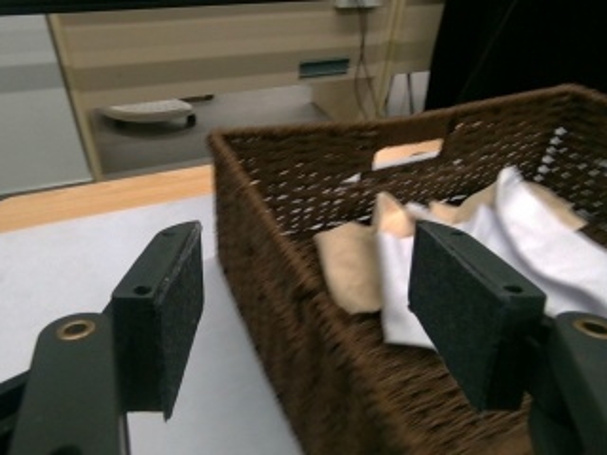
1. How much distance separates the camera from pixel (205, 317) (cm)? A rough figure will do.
31
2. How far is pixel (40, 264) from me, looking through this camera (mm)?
340
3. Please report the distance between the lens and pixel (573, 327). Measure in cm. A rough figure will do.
7
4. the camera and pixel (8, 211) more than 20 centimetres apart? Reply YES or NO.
YES
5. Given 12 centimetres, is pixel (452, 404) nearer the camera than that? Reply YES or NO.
NO
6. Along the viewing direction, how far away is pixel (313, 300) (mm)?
188
